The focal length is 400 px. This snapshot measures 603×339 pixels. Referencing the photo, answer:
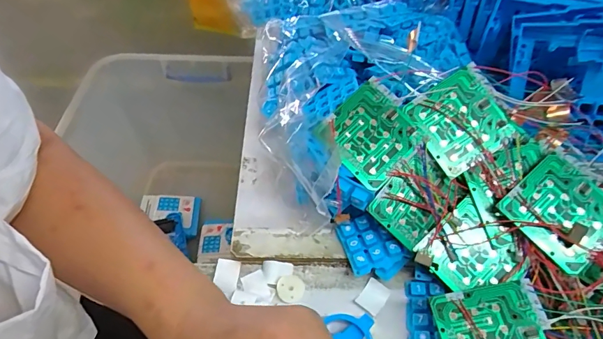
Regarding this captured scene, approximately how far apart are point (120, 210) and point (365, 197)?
18.6 cm

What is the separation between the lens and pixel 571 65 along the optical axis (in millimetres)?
375

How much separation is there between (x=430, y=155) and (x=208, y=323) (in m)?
0.21

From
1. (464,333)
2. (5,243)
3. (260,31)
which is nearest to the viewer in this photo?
(5,243)

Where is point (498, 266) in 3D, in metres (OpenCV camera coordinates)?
(0.154, 0.075, 0.315)

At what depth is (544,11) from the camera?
374 millimetres

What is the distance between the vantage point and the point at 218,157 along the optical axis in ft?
4.16

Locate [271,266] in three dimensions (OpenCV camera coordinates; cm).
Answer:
(-2.6, 8.4, 34.9)

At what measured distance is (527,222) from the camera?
0.31 meters

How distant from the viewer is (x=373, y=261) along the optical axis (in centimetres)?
33.2

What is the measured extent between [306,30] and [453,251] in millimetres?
261

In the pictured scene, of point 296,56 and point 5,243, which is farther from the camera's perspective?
point 296,56

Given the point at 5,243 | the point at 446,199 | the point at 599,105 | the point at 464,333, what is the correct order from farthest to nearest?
the point at 599,105 → the point at 446,199 → the point at 464,333 → the point at 5,243

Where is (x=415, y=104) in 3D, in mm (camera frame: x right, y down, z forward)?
(96, -54, 339)

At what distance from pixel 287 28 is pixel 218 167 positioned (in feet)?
2.95

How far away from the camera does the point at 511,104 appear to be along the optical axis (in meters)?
0.34

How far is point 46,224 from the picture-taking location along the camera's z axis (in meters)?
0.29

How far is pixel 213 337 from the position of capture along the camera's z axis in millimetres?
226

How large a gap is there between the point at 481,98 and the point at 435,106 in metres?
0.04

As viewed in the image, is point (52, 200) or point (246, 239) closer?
point (52, 200)

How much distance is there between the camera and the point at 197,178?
130.7 cm

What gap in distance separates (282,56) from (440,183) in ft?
0.66

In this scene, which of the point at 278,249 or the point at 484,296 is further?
the point at 278,249
